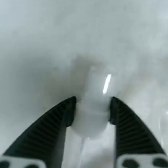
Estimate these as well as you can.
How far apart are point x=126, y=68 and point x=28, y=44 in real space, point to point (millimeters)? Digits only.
64

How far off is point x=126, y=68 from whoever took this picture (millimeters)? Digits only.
118

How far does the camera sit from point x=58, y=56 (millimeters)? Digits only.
118

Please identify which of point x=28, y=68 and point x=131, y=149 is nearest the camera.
point x=131, y=149

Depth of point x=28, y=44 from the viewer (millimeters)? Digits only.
117

